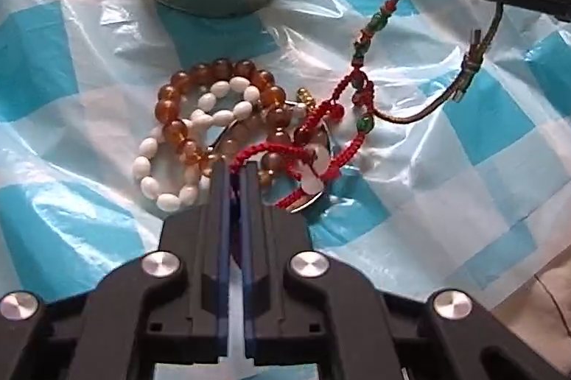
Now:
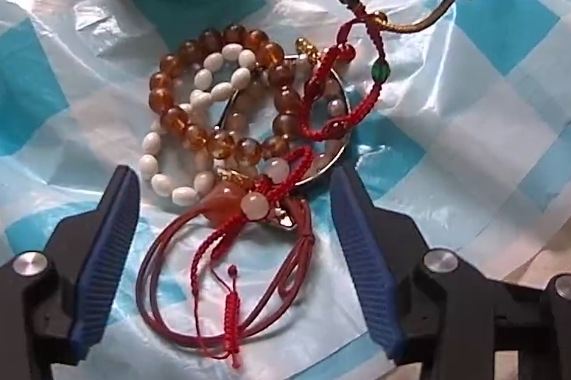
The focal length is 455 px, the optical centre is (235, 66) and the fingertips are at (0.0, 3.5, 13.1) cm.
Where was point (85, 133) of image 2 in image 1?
[89, 122]
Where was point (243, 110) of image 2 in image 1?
[237, 139]
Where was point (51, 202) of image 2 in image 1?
[46, 177]
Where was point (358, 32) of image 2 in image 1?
[350, 93]
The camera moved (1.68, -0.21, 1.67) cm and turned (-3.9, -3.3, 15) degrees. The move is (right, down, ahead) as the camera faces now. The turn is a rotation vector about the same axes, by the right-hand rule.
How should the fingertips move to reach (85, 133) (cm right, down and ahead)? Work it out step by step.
Match in image 1: (89, 122)
Lens distortion: small
Corrected for the turn = (89, 122) rotated by (3.9, 3.3, -15) degrees = (133, 122)
Parallax in x = 133 − 85 = 48 px
Pixels from centre = 133 − 235 = -102 px
Depth = (focal length × move right − pixels from centre × move ahead) / parallax = (455 × 1.68 − (-102) × 1.67) / 48 = (764.4 − (-170.34)) / 48 = 934.74 / 48 = 19.5 cm
Right of the camera ≈ -6.7 cm
Down from the camera ≈ 3.0 cm
Offset = (right, down, depth) − fingertips = (-6.7, 3.0, 19.5) − (0.0, 3.5, 13.1) = (-6.7, -0.5, 6.4) cm
Between the fingers? no
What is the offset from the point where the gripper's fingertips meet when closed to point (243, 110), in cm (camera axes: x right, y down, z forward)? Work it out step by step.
Match in image 1: (237, 139)
Lens distortion: small
Corrected for the turn = (237, 139) rotated by (3.9, 3.3, -15) degrees = (278, 102)
Parallax in x = 278 − 243 = 35 px
Pixels from centre = 278 − 235 = 43 px
Depth = (focal length × move right − pixels from centre × move ahead) / parallax = (455 × 1.68 − 43 × 1.67) / 35 = (764.4 − 71.81) / 35 = 692.59 / 35 = 19.8 cm
Right of the camera = (x − centre x) × depth / focal length = (243 − 235) × 19.8 / 455 = 0.3 cm
Down from the camera = (y − centre y) × depth / focal length = (110 − 66) × 19.8 / 455 = 1.9 cm
Offset = (right, down, depth) − fingertips = (0.3, 1.9, 19.8) − (0.0, 3.5, 13.1) = (0.3, -1.6, 6.7) cm
Between the fingers? no
